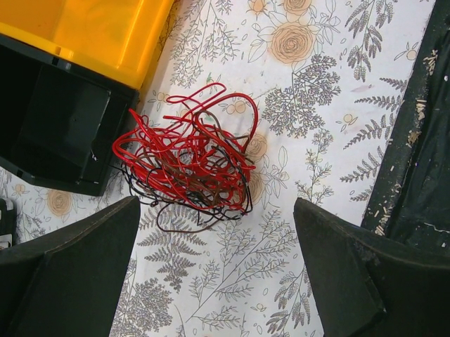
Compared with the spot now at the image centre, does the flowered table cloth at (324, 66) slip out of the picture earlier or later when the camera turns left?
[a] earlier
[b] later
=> [a]
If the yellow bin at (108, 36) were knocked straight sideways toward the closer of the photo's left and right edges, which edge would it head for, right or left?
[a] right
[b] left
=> [b]
